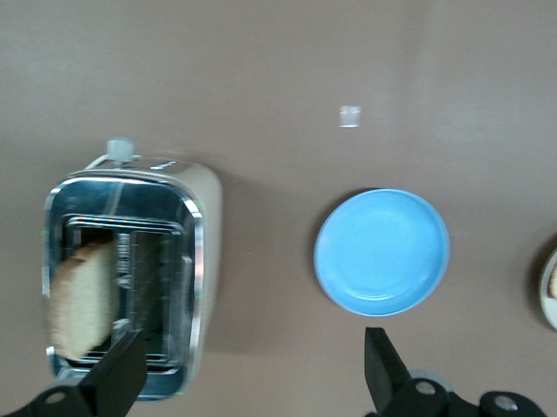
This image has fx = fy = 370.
- Give me the side offset to the bread slice located at 79,299, measured from the fingertips. Roughly is fine.
- Left 7 inches
- In the direction the gripper is pointing, how far off is the bread slice located at 79,299? Roughly is fine.
- 7 inches
